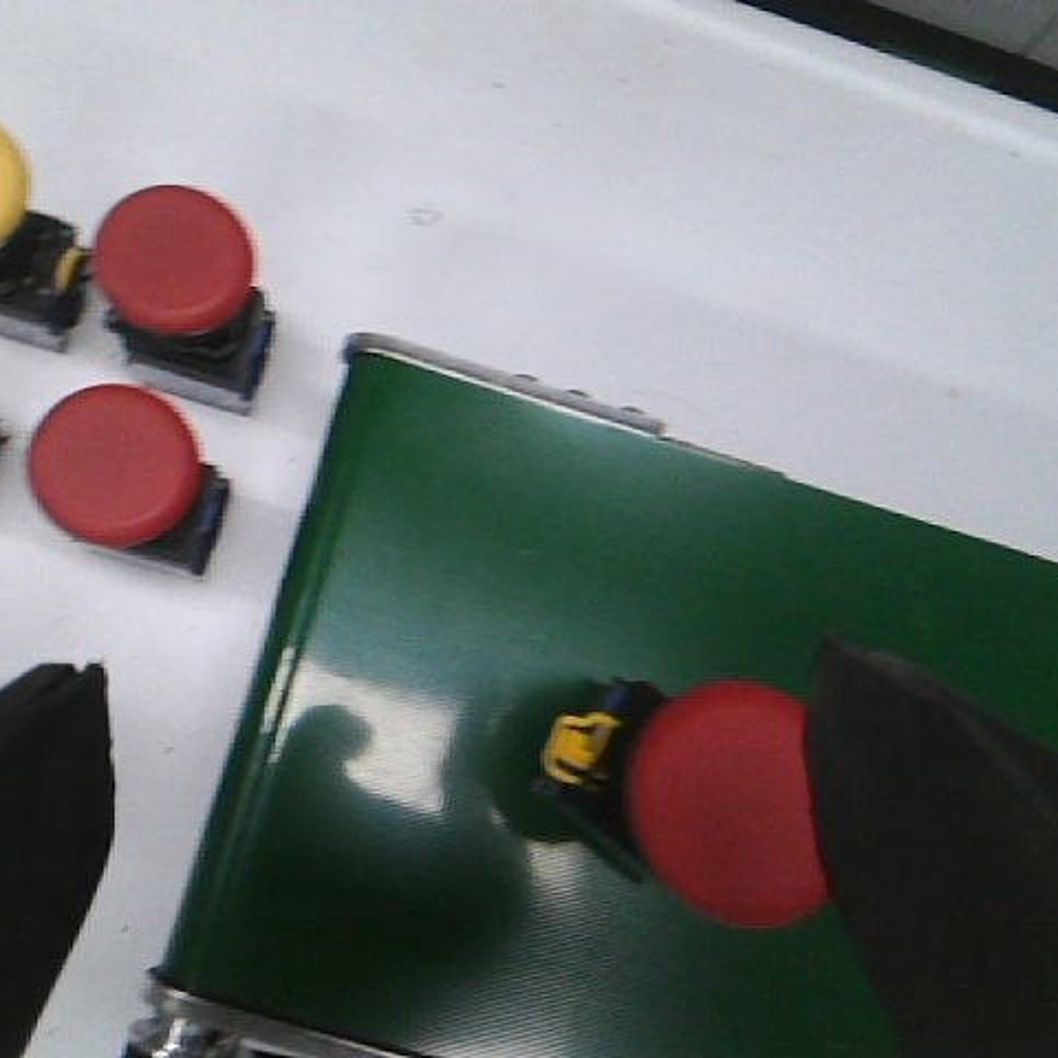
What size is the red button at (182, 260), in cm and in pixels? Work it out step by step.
Real size ~ 3.7 cm
Endpoints: (93, 260), (254, 260)
Size in pixels = 254 - 93 = 161 px
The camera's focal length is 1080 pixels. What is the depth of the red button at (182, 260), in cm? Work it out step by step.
Distance = focal length * real size / size in pixels = 1080 * 3.7 / 161 = 24.8 cm
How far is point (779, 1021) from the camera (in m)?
0.240
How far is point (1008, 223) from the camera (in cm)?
37.5
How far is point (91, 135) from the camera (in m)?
0.340
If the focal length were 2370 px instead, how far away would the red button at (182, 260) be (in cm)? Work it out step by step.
Distance = focal length * real size / size in pixels = 2370 * 3.7 / 161 = 54.5 cm
